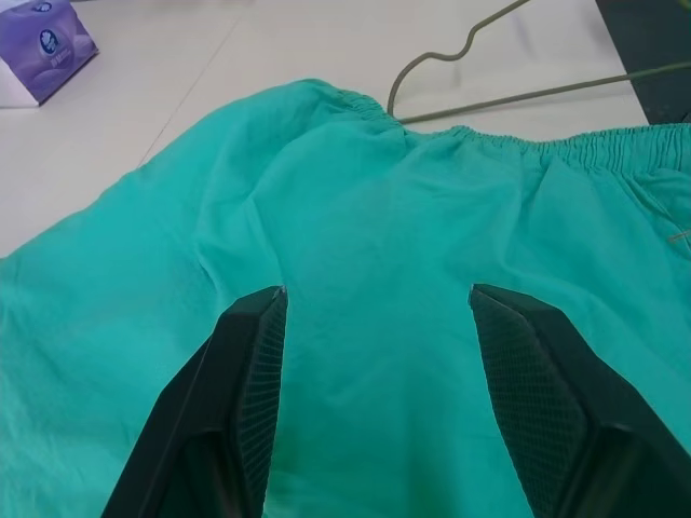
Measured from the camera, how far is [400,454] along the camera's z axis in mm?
156

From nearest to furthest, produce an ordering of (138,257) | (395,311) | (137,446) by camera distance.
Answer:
(137,446)
(395,311)
(138,257)

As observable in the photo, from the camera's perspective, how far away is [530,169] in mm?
235

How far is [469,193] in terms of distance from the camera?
22.7cm

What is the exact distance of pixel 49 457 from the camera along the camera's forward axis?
0.185 metres

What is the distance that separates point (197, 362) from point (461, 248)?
0.163 meters

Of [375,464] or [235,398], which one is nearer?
[235,398]

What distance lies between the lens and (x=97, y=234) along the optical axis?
0.909 ft

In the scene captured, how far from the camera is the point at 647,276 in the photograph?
186 mm

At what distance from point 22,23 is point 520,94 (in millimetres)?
496

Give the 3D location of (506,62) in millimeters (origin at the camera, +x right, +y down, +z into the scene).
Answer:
(131, -163, 346)

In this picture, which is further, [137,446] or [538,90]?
[538,90]

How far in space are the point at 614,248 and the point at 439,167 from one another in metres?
0.100

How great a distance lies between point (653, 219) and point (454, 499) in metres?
0.173

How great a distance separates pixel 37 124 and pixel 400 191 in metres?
0.397

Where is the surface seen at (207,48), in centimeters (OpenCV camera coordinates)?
(-15.3, -23.8, 47.1)

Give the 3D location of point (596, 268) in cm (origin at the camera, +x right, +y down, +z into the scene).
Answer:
(11.4, 0.3, 19.3)

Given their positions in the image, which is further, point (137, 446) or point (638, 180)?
point (638, 180)

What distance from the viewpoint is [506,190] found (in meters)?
0.225

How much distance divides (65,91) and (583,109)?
0.505 m

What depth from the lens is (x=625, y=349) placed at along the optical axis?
16.7 centimetres

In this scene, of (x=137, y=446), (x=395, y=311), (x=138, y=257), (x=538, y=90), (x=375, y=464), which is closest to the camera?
(x=137, y=446)

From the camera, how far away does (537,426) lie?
71 millimetres
